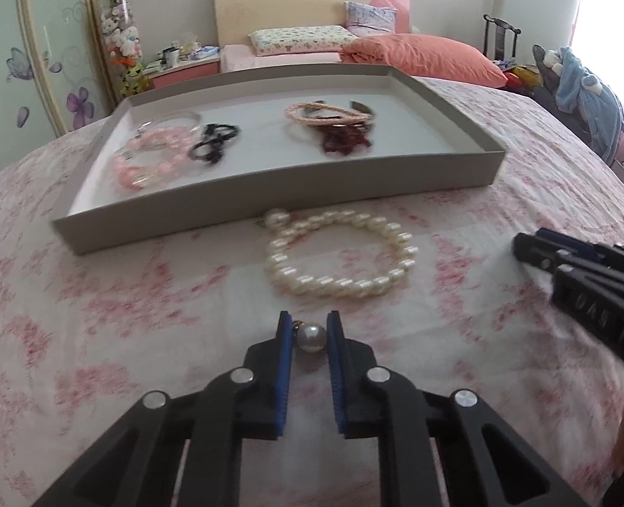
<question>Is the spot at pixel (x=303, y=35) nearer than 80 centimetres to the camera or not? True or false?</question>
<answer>False.</answer>
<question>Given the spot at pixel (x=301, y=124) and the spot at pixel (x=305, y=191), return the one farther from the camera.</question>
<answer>The spot at pixel (x=301, y=124).</answer>
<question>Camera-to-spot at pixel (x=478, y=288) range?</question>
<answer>About 14.2 centimetres.</answer>
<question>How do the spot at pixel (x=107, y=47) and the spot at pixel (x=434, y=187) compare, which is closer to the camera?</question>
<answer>The spot at pixel (x=434, y=187).</answer>
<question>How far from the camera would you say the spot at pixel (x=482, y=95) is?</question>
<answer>About 36.3 centimetres.</answer>
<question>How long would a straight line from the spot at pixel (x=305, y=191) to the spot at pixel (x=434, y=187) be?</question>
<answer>About 9.4 centimetres.</answer>
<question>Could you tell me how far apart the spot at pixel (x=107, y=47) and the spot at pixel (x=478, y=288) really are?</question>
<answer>About 224.2 centimetres.</answer>
